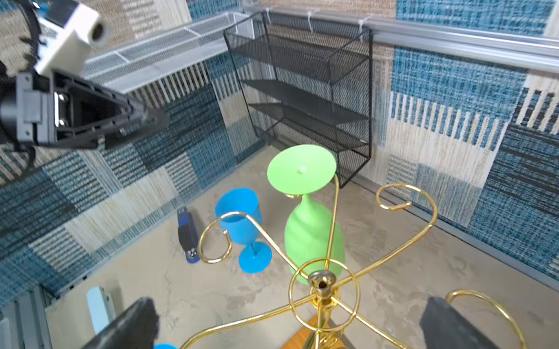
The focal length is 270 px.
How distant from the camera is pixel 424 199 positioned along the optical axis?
2.138ft

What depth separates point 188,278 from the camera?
63.3 centimetres

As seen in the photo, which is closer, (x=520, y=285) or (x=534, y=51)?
(x=534, y=51)

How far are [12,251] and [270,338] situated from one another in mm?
586

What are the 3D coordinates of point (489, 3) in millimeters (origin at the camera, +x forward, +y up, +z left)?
(370, 229, -301)

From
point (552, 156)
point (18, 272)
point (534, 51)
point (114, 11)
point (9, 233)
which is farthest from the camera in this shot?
point (18, 272)

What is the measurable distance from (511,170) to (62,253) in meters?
0.986

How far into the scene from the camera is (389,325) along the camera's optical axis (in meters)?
0.494

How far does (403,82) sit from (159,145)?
61.9 centimetres

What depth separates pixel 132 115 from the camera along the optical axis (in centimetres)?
27.3

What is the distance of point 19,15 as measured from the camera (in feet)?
1.580

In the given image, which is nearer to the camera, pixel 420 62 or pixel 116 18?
pixel 420 62

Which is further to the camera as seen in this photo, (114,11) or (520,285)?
(114,11)

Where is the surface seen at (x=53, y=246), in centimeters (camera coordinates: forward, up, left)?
(68.0, -15.7, 53.2)

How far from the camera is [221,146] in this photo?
0.888 metres

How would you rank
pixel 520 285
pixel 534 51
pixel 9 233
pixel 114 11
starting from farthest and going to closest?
pixel 9 233 > pixel 114 11 > pixel 520 285 > pixel 534 51

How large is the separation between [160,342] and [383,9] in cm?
71.8

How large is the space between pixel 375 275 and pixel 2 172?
0.761 meters

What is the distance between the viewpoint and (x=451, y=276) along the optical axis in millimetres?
532

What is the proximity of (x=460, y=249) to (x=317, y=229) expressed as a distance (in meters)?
0.414

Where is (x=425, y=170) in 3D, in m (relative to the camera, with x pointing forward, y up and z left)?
(0.610, 0.009, -0.331)

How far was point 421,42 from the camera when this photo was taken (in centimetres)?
42.2

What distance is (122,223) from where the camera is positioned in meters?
0.770
